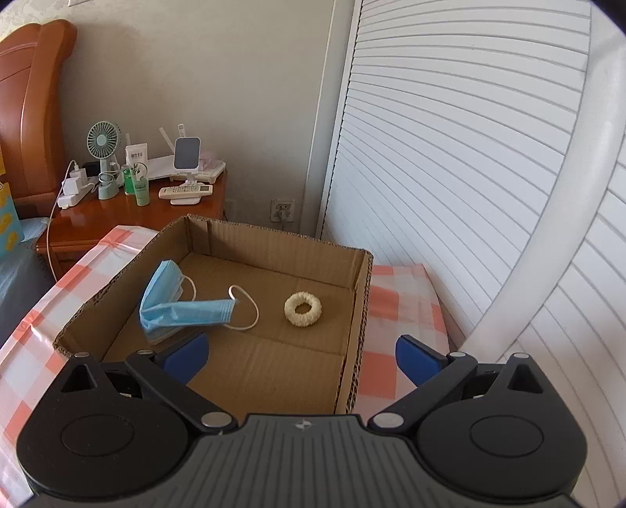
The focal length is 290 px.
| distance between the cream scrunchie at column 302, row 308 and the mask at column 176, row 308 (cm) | 14.9 |
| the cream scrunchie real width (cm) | 4.3 |
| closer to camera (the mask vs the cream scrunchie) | mask |
